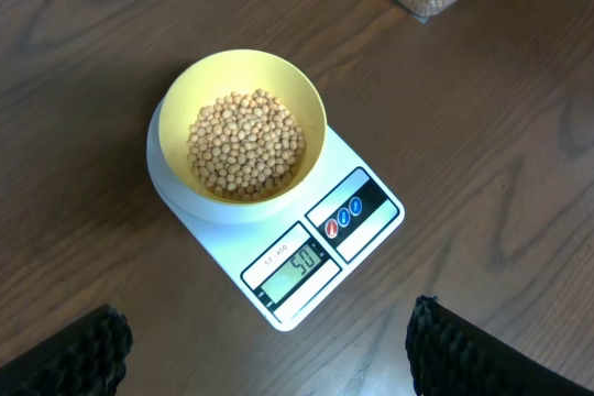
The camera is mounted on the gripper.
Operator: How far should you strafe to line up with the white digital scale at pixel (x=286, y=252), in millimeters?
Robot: 15 millimeters right
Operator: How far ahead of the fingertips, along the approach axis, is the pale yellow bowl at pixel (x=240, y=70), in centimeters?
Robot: ~22.6 centimeters
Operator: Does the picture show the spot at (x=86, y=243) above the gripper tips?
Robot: yes
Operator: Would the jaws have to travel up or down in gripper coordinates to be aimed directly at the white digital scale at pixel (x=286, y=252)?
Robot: down
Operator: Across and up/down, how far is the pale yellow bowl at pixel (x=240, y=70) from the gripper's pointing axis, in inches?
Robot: 0.9 inches left; 1.5 inches up
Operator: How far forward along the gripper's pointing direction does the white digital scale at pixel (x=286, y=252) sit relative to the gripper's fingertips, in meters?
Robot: ~0.176 meters
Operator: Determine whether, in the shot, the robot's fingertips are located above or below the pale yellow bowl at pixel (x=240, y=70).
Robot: below
